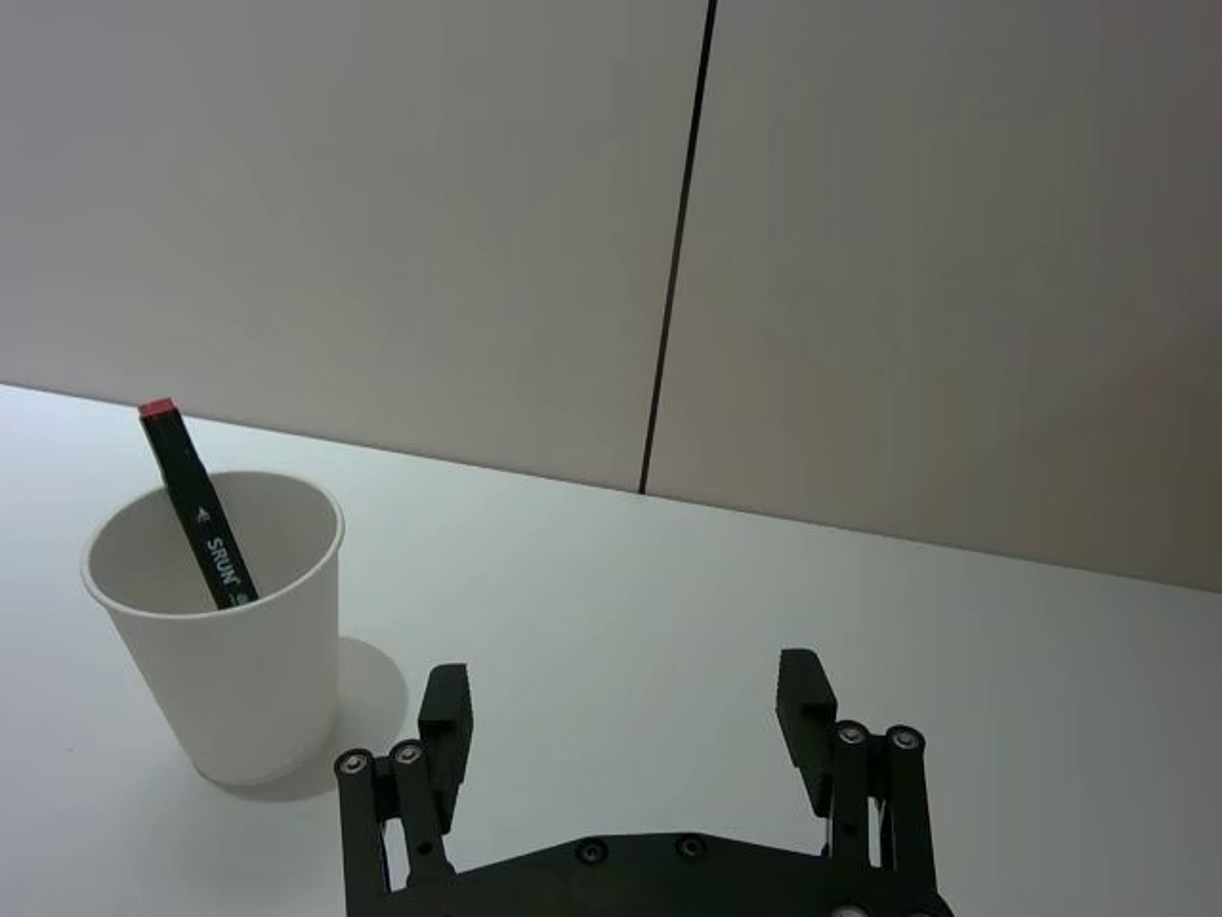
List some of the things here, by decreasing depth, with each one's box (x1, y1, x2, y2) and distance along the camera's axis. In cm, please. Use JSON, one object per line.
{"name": "black marker pen", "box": [139, 399, 258, 609], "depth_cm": 29.8}
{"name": "white paper cup", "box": [82, 472, 344, 785], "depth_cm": 27.7}

